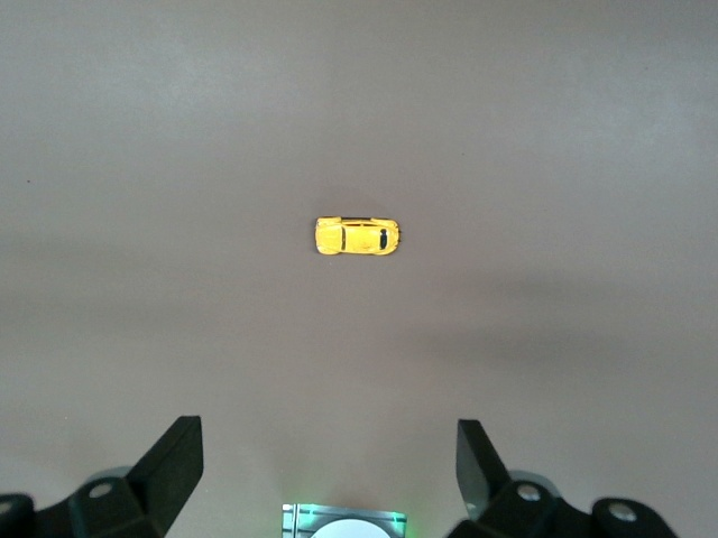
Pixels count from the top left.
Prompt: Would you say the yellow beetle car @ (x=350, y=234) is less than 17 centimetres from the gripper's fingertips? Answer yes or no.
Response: no

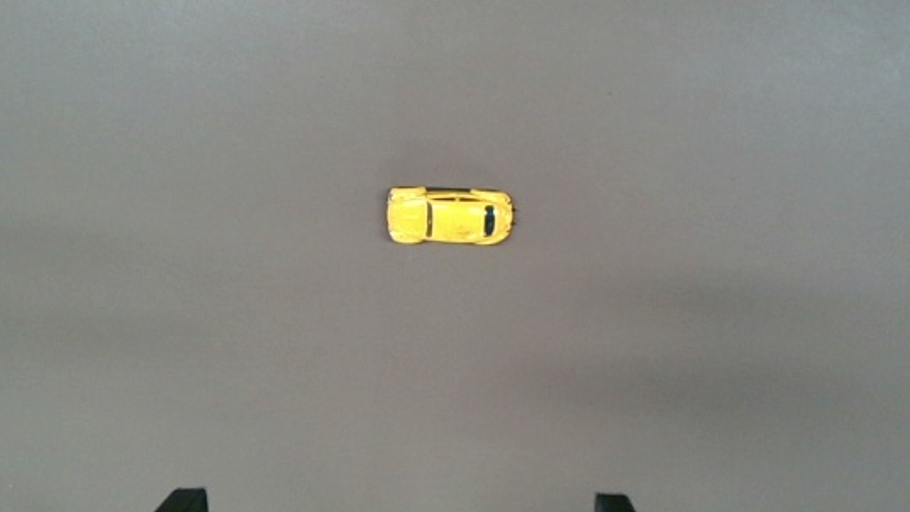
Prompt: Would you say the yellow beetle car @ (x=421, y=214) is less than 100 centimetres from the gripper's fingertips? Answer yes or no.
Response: yes

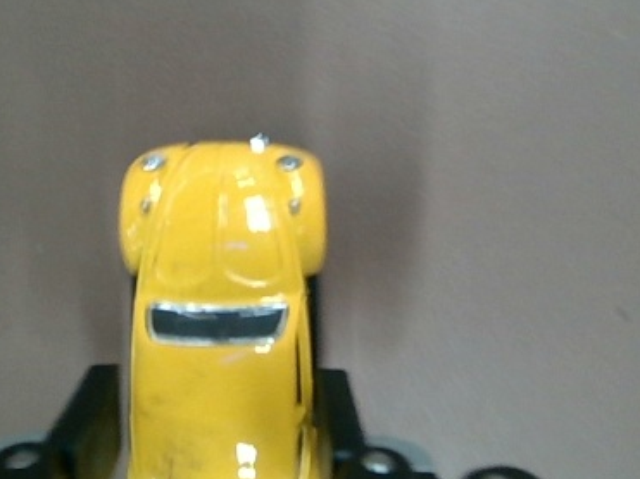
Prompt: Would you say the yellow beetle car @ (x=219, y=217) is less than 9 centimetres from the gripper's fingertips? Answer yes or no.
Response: yes

